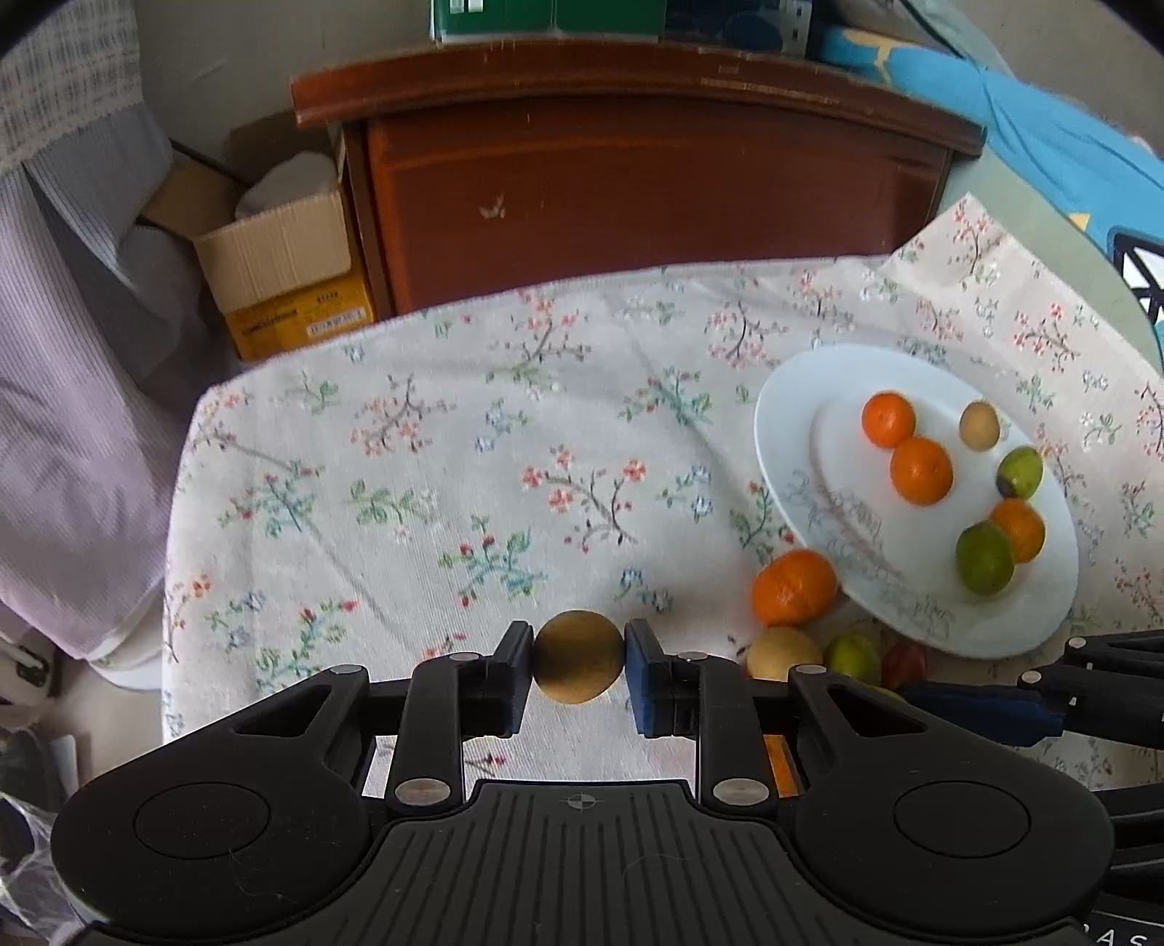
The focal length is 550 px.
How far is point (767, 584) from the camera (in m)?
0.192
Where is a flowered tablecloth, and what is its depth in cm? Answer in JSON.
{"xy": [437, 473], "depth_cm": 24.7}
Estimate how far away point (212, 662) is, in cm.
17.8
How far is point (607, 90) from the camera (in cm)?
22.1
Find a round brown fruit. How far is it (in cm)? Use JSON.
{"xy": [579, 662], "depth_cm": 14.2}
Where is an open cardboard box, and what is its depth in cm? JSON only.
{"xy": [284, 276], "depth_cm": 36.0}
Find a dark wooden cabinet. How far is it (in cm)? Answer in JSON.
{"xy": [641, 189], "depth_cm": 28.9}
